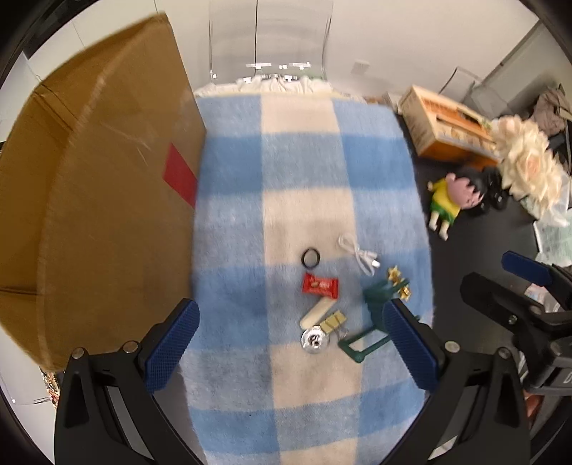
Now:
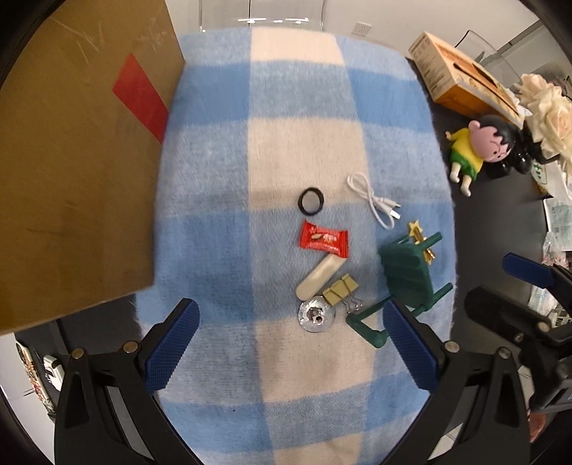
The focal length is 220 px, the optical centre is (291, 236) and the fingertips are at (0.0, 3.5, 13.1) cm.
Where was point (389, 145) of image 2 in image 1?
[373, 206]
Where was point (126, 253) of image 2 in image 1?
[176, 297]
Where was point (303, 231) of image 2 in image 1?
[304, 280]
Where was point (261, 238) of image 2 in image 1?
[274, 285]
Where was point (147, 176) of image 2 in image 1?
[186, 237]
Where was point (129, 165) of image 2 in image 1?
[176, 232]
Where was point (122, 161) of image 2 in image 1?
[172, 230]
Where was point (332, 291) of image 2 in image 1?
[326, 323]
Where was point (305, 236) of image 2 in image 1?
[306, 284]
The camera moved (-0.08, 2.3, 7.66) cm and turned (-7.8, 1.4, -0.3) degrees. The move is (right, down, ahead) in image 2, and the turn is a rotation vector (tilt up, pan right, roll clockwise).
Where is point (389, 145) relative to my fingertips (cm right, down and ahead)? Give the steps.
Match in image 1: (373, 206)
Lens distortion: too large to triangulate
Depth by eye ≈ 23.0 cm
Right of the camera ≈ 11.8 cm
Down from the camera ≈ -11.0 cm
Offset = (right, down, depth) − fingertips = (11.8, -11.0, 23.0) − (0.0, 3.5, 13.1) = (11.8, -14.5, 9.9) cm
Would the fingertips close on that exact spot? no
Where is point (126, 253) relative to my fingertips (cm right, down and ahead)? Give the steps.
Match in image 1: (176, 297)
Lens distortion: too large to triangulate
Depth by eye ≈ 13.7 cm
Right of the camera ≈ -13.0 cm
Down from the camera ≈ 1.4 cm
Offset = (right, down, depth) − fingertips = (-13.0, 1.4, 13.7) − (0.0, 3.5, 13.1) = (-13.0, -2.1, 0.6) cm
Would the fingertips close on that exact spot? no
